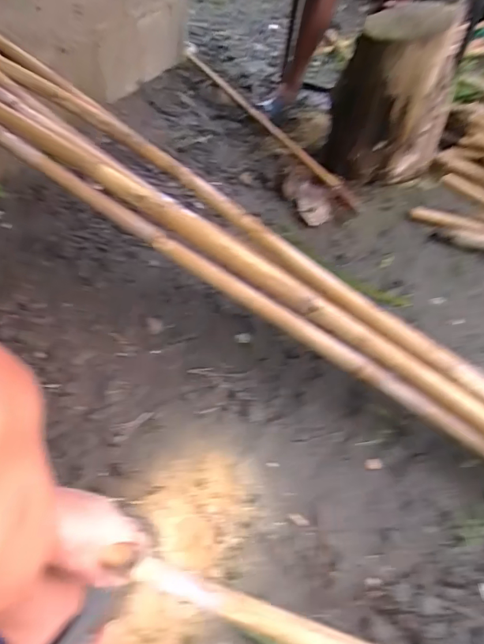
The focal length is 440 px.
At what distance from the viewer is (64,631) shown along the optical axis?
517 millimetres

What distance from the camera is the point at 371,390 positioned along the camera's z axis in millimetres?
840

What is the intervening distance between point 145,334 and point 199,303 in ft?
0.468

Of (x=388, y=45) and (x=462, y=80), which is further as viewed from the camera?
(x=462, y=80)

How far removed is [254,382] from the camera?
84.2cm

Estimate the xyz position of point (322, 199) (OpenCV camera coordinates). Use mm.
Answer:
(229, -348, 1246)

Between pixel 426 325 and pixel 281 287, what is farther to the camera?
pixel 426 325

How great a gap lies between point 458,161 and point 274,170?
0.591m

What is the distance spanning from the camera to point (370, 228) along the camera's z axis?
121.3 cm

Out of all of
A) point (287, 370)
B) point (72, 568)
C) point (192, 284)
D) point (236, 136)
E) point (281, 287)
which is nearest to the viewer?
point (72, 568)

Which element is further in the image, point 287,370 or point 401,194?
point 401,194

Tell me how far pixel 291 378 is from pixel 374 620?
0.406 m

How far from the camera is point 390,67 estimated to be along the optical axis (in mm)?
1093

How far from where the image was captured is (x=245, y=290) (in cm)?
78.6

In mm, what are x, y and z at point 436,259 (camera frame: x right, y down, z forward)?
(506, -162, 1142)

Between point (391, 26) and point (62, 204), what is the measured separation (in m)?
0.914

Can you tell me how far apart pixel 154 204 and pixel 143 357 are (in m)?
0.293

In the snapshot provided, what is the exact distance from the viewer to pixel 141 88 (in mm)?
1489

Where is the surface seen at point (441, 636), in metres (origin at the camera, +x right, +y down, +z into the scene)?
(0.276, 0.436, 0.598)

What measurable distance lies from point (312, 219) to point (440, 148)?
63.0 cm

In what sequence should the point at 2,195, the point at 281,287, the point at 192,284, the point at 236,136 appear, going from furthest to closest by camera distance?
the point at 236,136
the point at 2,195
the point at 192,284
the point at 281,287

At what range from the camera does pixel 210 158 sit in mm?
1385

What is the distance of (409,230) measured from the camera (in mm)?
1210
